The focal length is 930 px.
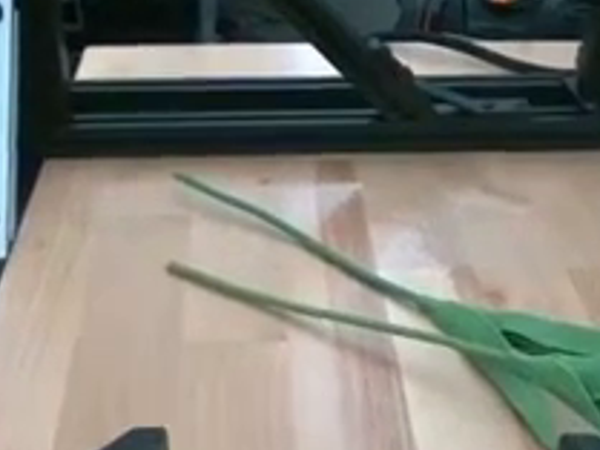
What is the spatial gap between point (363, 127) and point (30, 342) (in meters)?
0.24

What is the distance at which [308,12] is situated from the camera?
20.82 inches

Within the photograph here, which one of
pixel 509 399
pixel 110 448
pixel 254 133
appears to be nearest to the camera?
pixel 110 448

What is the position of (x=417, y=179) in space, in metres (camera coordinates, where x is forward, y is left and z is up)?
(0.538, -0.067, 0.025)

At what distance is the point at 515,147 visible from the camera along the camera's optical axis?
0.57 m

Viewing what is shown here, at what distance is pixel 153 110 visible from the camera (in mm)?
590

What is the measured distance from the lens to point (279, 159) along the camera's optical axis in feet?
1.83

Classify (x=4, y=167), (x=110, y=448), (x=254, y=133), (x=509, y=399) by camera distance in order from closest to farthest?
(x=110, y=448)
(x=509, y=399)
(x=4, y=167)
(x=254, y=133)

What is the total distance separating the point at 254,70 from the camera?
65.3 cm

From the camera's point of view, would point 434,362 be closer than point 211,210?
Yes

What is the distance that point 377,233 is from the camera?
48.8 cm

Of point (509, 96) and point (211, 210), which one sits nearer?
point (211, 210)

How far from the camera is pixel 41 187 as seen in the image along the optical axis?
52.7 cm

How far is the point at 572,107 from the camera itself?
588 millimetres

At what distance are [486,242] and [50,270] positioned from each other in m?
0.22

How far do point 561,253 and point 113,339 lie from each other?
0.23 meters

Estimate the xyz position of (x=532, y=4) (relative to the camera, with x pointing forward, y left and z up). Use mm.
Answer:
(1755, -428, 404)

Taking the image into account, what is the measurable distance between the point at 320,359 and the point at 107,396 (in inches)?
3.59

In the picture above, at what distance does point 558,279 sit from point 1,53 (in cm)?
30.8

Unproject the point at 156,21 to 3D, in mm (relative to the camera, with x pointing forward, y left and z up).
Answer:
(2697, 411, 578)

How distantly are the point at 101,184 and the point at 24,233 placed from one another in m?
0.06

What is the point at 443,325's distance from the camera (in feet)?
1.37

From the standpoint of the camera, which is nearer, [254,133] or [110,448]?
[110,448]
